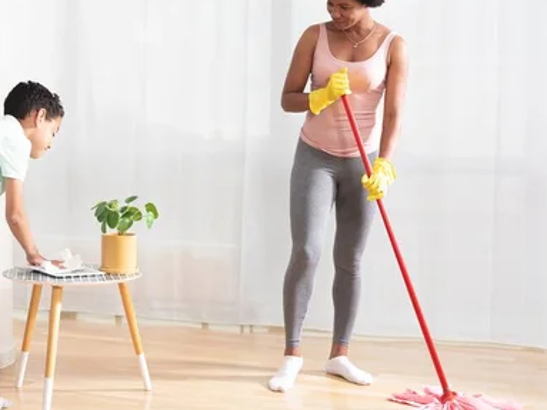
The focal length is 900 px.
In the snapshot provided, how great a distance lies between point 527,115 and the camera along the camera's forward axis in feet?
10.7

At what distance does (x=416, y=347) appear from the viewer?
3.32 m

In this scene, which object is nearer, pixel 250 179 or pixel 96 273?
pixel 96 273

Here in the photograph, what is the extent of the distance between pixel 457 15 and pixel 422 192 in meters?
0.66

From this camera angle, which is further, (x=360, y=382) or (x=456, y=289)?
(x=456, y=289)

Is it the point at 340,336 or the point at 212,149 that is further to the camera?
the point at 212,149

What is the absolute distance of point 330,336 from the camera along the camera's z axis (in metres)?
3.49

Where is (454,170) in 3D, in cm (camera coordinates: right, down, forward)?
(67, -13, 333)

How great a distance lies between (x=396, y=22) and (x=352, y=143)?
2.71 ft

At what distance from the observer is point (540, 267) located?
3274 mm

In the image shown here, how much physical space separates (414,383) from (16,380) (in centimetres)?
121

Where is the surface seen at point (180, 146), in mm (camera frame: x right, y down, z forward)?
(-377, -238, 3654)

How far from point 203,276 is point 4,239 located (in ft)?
3.06

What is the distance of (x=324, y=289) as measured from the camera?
3.52 metres

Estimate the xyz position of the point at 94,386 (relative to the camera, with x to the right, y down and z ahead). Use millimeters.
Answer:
(-539, 547, 2739)

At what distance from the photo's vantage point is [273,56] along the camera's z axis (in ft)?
11.5

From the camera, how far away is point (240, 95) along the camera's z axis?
11.7ft

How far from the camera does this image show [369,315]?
11.4 ft

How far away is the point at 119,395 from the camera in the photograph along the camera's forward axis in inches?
104

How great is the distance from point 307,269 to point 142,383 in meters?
0.62

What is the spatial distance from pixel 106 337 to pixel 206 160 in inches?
31.3

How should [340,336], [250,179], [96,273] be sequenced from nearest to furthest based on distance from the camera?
[96,273] → [340,336] → [250,179]

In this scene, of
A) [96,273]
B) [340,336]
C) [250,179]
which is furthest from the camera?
[250,179]
